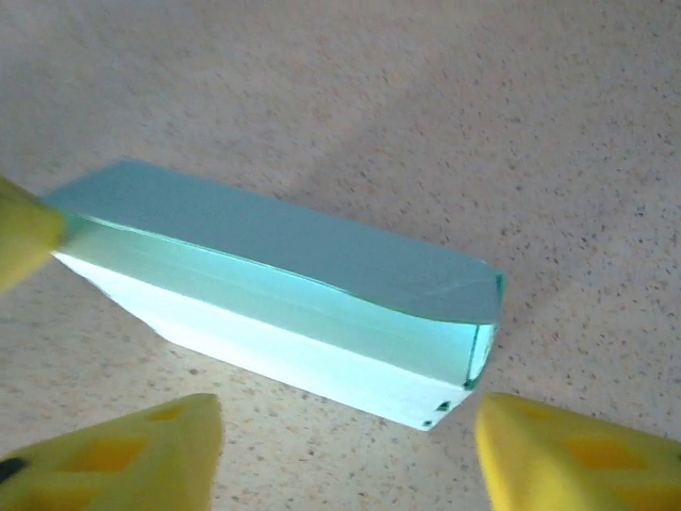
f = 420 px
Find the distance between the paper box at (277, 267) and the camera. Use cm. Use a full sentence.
The distance between the lens and the paper box at (277, 267) is 12.1 centimetres.
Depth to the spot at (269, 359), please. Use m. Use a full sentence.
Measured from the camera, the spot at (269, 359) is 0.181 metres away.
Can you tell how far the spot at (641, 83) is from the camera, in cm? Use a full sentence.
In camera coordinates, the spot at (641, 83) has a depth of 31.1 centimetres.
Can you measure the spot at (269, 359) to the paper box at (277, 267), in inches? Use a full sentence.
The paper box at (277, 267) lies at a distance from the spot at (269, 359) of about 2.9 inches.
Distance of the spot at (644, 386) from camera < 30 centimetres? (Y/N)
Y
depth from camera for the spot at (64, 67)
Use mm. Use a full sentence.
The z-distance from the camera to the spot at (64, 67) is 352 millimetres.
